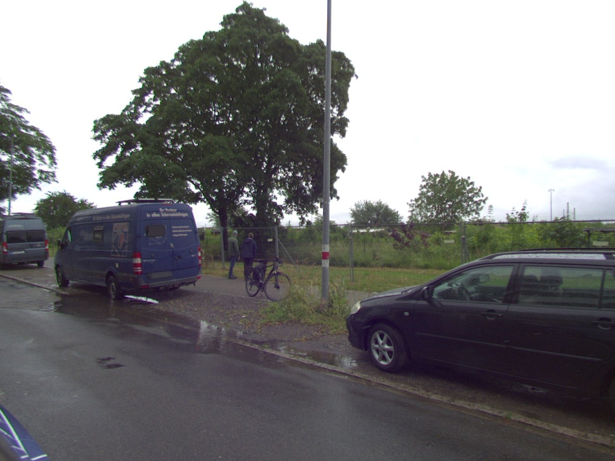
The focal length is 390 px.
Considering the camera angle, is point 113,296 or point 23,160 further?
point 23,160

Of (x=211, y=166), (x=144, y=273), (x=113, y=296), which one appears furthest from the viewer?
(x=211, y=166)

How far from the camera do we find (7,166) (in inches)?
1261

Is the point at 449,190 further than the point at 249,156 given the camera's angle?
Yes

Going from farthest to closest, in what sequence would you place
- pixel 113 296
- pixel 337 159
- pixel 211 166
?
pixel 337 159
pixel 211 166
pixel 113 296

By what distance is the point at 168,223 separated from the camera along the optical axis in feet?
34.6

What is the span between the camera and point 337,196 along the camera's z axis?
31.3 metres

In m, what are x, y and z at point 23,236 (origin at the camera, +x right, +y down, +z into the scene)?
(-15.25, 0.28, 21.19)

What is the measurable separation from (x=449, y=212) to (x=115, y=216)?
61946 mm

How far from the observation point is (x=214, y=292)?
452 inches

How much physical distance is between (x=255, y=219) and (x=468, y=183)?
163 feet

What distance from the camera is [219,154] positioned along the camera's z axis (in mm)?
21592

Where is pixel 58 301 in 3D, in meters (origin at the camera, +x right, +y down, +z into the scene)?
(-7.03, 1.94, 11.12)

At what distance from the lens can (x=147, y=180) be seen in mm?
23128

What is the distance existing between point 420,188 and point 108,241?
2453 inches

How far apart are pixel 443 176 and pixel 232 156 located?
51.1 metres

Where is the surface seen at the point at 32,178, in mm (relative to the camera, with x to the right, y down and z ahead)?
(-19990, -3707, 28653)

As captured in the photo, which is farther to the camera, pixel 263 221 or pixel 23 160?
pixel 23 160

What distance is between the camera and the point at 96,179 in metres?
27.0

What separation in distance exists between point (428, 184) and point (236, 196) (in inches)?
1921

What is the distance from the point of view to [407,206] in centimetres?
6420

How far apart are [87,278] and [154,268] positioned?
3.07 m

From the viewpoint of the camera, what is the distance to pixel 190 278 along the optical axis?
35.9 feet
